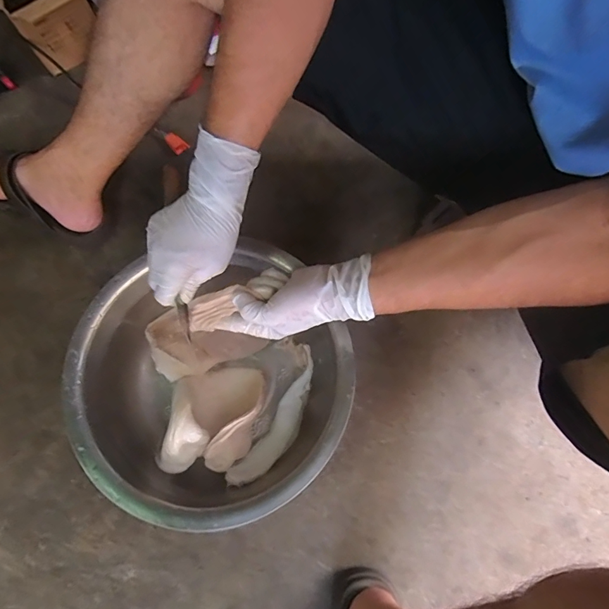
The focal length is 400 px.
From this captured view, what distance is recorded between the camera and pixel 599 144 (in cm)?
25.8

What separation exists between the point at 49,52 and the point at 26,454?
0.690 metres

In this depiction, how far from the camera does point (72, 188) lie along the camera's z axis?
0.567 m

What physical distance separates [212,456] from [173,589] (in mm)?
181

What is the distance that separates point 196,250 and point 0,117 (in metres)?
0.612

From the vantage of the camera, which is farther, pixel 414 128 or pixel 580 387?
pixel 414 128

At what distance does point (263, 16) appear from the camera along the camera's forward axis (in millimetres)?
313

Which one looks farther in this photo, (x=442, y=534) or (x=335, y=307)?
(x=442, y=534)

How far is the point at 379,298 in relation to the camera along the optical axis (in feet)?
1.216

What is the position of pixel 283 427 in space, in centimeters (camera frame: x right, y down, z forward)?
(-2.7, 15.7, 51.3)

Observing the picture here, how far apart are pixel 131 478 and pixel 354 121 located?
1.564 ft

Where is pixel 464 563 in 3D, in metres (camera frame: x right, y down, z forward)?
(0.199, 0.321, 0.499)

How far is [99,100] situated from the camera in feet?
1.606

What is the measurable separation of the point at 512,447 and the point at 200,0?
0.634 metres

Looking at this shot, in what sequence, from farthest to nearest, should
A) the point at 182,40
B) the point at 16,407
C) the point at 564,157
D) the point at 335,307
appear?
the point at 16,407, the point at 182,40, the point at 335,307, the point at 564,157

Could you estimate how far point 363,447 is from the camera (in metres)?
0.545

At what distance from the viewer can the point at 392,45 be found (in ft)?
1.317

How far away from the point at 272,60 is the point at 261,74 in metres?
0.014

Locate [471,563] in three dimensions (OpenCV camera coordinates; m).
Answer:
(0.207, 0.321, 0.498)

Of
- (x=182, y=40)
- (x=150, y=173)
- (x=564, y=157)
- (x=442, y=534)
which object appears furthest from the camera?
(x=150, y=173)

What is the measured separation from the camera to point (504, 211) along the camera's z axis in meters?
0.324

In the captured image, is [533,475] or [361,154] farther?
[361,154]

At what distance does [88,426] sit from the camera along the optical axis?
458mm
